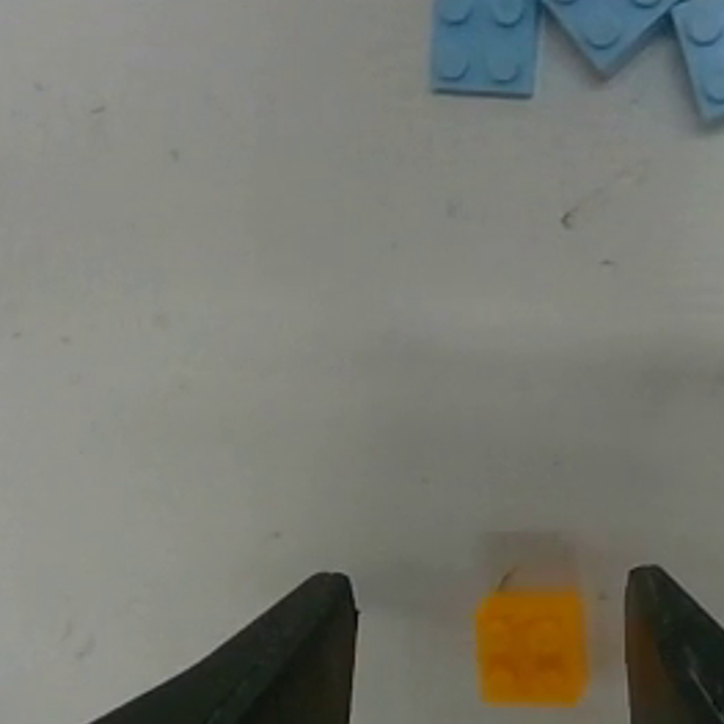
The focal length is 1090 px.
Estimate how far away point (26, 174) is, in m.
0.186
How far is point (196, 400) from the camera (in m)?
0.187
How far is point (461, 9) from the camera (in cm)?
16.0
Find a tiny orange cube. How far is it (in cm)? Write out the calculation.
Position in the image: (529, 629)
Edges: (532, 590), (532, 703)
Span in pixels = 703 - 590 = 113 px
Physical span ~ 1.8 cm
Depth = focal length * physical span / span in pixels = 1090 * 1.8 / 113 = 17.4 cm
